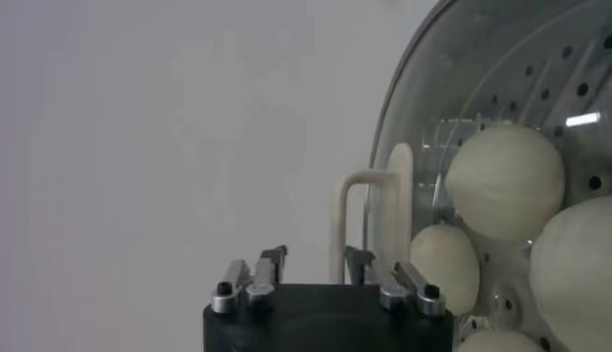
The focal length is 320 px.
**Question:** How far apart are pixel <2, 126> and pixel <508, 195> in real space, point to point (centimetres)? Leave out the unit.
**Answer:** 64.1

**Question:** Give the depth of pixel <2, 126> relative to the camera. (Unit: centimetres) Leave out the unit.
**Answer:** 46.3

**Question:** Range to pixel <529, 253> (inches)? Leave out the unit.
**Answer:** 8.2

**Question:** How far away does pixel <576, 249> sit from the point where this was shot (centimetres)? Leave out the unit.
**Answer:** 14.1

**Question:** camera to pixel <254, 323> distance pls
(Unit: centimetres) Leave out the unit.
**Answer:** 13.7

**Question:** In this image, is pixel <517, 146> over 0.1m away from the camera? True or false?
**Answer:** true

